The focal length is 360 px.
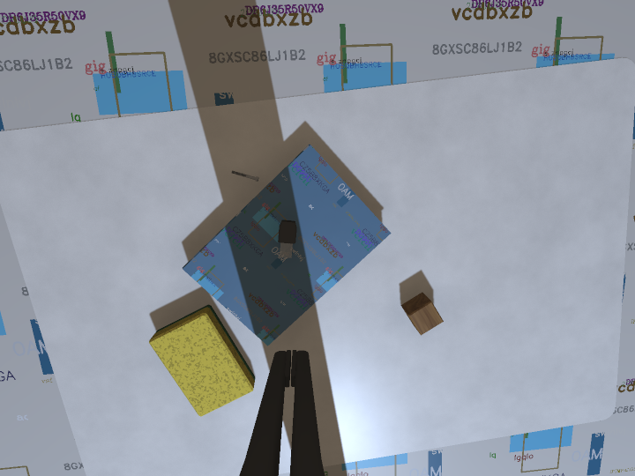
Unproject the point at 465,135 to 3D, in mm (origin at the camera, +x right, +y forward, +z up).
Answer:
(152, 373, 106)

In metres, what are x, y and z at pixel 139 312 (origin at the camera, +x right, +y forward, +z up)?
(-0.189, 0.387, -0.079)

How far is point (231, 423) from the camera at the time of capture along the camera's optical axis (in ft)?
1.39

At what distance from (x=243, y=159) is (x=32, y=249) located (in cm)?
23.2

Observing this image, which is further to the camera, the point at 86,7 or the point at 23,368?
the point at 23,368

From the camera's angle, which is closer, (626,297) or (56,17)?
(56,17)

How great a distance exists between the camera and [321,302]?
0.40 m

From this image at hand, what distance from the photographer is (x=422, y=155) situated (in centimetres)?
37.4

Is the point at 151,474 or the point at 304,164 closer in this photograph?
the point at 304,164

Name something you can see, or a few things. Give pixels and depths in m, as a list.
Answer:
- book (317, 249): 0.363 m
- plug (287, 237): 0.344 m
- sponge (203, 360): 0.378 m
- cube (422, 313): 0.380 m
- bolt (246, 175): 0.361 m

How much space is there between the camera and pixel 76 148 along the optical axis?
1.142ft

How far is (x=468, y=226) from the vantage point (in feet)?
1.29

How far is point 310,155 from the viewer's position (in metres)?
0.34

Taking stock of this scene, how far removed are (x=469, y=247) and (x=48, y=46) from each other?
45.5 centimetres

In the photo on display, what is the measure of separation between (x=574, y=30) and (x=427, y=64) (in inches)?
5.96

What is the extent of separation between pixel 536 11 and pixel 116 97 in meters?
0.41

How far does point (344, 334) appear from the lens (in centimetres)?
41.0

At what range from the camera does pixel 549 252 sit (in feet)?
1.34
